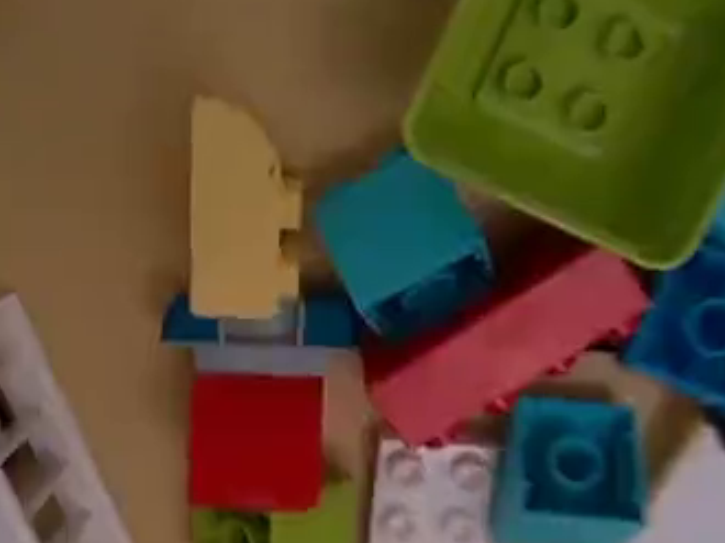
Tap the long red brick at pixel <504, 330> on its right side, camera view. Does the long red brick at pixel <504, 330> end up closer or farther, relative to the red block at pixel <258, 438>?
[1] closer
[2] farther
[1]
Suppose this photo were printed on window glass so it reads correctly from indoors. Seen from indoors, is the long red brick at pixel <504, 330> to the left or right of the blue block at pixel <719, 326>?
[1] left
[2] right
[1]
